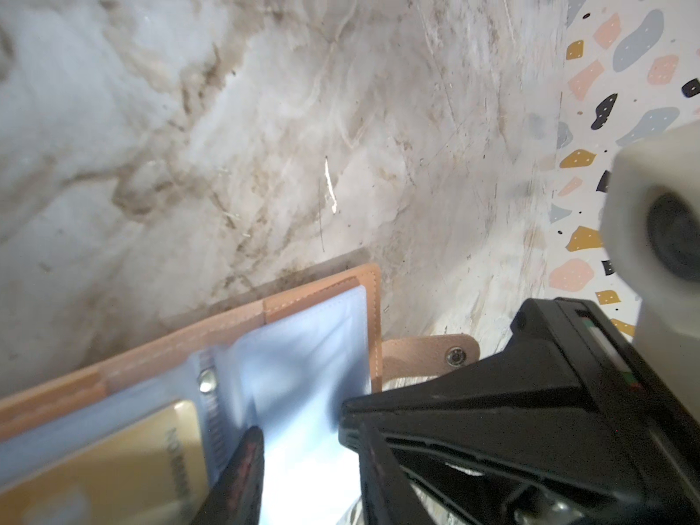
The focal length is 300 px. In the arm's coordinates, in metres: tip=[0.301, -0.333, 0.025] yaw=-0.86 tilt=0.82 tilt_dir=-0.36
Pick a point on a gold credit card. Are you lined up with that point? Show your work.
Gold credit card: pixel (136, 478)
Where the gripper would land if lowered straight down: (286, 431)
Gap right in the image ~ -0.046 m
Gap up in the image ~ 0.011 m, after correcting for the viewing angle (in raw pixels, the point is below the landing spot)
Image right, in the arm's axes = (cos(yaw), sin(yaw)) = (cos(-0.86), sin(-0.86)) = (0.652, -0.758)
Image up, in the arm's axes = (-sin(yaw), cos(yaw)) = (0.758, 0.652)
Move = gap right * image right + gap up * image up = -0.046 * (0.652, -0.758) + 0.011 * (0.758, 0.652) = (-0.022, 0.042) m
Target = tip + move = (0.301, -0.333) + (-0.022, 0.042) = (0.279, -0.291) m
Length of the move = sqrt((-0.022)**2 + 0.042**2) = 0.047 m
Lined up (within 0.02 m)? 0.047 >= 0.02, so no
